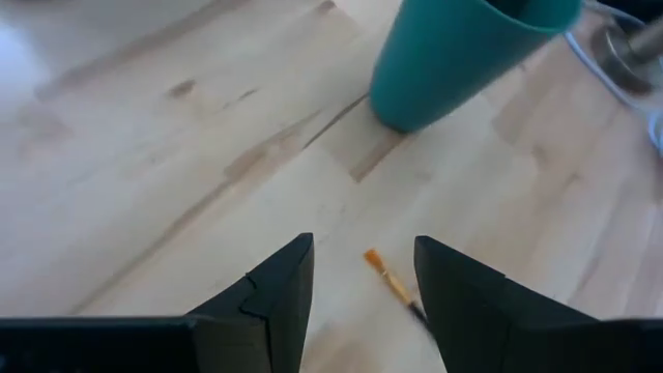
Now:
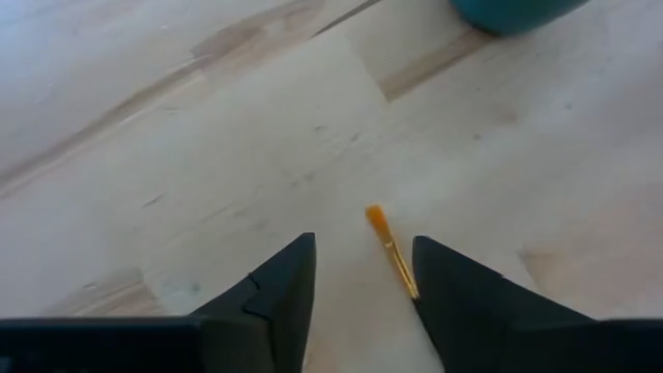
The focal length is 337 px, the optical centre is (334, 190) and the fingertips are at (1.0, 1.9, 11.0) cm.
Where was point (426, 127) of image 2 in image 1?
[384, 194]
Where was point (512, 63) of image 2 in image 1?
[419, 147]
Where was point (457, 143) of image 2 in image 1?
[404, 200]
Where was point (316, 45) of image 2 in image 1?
[304, 156]
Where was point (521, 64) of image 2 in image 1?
[424, 147]
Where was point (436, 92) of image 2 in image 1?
[383, 172]
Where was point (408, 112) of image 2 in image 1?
[371, 187]
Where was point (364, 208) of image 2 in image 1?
[362, 253]
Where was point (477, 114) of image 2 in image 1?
[409, 181]
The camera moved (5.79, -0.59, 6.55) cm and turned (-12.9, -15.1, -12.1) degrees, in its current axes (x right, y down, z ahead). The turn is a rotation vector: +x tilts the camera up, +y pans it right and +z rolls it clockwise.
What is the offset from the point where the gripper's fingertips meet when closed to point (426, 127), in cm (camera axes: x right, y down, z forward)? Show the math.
Same point in image 1: (384, 194)
Lens distortion: small
With the camera's turn undone = (384, 194) rotated by (12.9, 15.1, 12.1) degrees = (489, 136)
Disparity in x = 489 - 426 = 63 px
Pixels from centre = 489 - 334 = 155 px
Depth = (focal length × move right - pixels from centre × move ahead) / disparity = (337 × 5.79 - 155 × 6.55) / 63 = (1951.23 - 1015.25) / 63 = 935.98 / 63 = 14.9 cm
Right of the camera = (x - centre x) × depth / focal length = (426 - 334) × 14.9 / 337 = 4.1 cm
Down from the camera = (y - centre y) × depth / focal length = (127 - 190) × 14.9 / 337 = -2.8 cm
From the fingertips = (right, down, depth) - fingertips = (4.1, -2.8, 14.9) - (1.0, 1.9, 11.0) = (3.1, -4.7, 3.9) cm
Between the fingers? no
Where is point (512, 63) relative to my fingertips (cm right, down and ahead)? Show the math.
Same point in image 1: (419, 147)
Lens distortion: small
With the camera's turn undone = (419, 147) rotated by (12.9, 15.1, 12.1) degrees = (548, 89)
Disparity in x = 548 - 512 = 36 px
Pixels from centre = 548 - 334 = 214 px
Depth = (focal length × move right - pixels from centre × move ahead) / disparity = (337 × 5.79 - 214 × 6.55) / 36 = (1951.23 - 1401.7) / 36 = 549.53 / 36 = 15.3 cm
Right of the camera = (x - centre x) × depth / focal length = (512 - 334) × 15.3 / 337 = 8.1 cm
Down from the camera = (y - centre y) × depth / focal length = (63 - 190) × 15.3 / 337 = -5.8 cm
From the fingertips = (right, down, depth) - fingertips = (8.1, -5.8, 15.3) - (1.0, 1.9, 11.0) = (7.1, -7.7, 4.3) cm
Between the fingers? no
